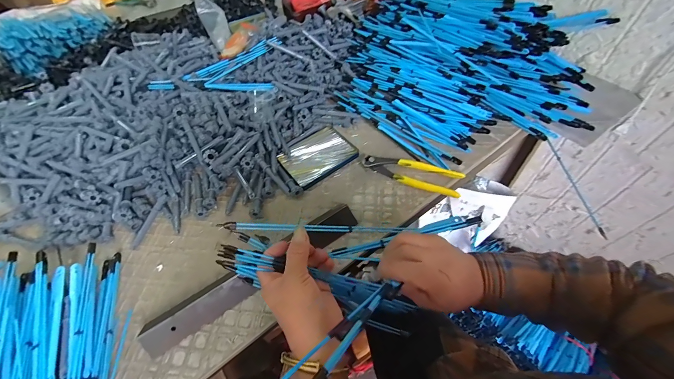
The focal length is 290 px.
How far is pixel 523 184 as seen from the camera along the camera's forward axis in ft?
2.903

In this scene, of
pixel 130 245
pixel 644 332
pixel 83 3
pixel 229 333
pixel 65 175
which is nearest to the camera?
pixel 644 332

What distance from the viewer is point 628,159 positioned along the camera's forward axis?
61.8cm

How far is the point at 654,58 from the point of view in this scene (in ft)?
1.681

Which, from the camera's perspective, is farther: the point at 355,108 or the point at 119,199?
the point at 355,108

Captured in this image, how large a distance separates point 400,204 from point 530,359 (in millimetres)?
675

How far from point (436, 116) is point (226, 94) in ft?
1.313

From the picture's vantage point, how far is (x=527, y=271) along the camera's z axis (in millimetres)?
302

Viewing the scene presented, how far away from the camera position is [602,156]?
656mm

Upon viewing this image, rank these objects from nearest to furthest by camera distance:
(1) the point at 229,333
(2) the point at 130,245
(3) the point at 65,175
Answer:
(1) the point at 229,333 < (2) the point at 130,245 < (3) the point at 65,175

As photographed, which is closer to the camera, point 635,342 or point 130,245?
point 635,342

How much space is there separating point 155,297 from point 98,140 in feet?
1.031

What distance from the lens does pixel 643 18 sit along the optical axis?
0.488m

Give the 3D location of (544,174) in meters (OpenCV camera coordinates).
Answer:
(0.569, -0.041, 0.805)

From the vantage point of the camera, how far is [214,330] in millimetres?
382

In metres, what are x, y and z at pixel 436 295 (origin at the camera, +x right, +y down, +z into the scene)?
(0.085, 0.091, 0.252)

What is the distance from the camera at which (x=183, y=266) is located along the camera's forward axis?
1.438 feet

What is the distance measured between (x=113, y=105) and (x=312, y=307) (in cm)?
54.1

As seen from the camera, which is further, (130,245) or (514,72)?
(514,72)

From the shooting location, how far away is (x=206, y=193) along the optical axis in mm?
513

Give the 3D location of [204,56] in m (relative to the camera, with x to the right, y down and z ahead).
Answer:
(-0.307, -0.308, 0.681)

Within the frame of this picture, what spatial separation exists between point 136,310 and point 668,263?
102.7 cm

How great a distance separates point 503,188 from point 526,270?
579mm
